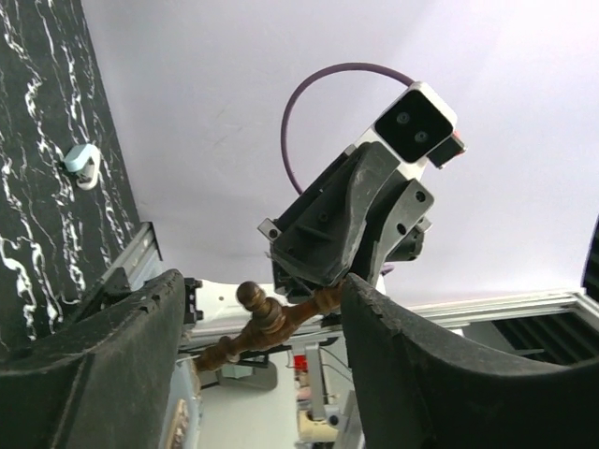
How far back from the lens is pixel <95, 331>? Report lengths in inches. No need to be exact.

around 3in

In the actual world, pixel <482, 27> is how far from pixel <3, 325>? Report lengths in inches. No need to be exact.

around 32in

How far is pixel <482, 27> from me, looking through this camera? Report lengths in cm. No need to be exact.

around 71cm

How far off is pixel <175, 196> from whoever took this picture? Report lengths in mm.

around 818mm

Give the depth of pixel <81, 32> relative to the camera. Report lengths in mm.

around 642mm

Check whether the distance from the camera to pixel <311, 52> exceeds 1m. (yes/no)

no

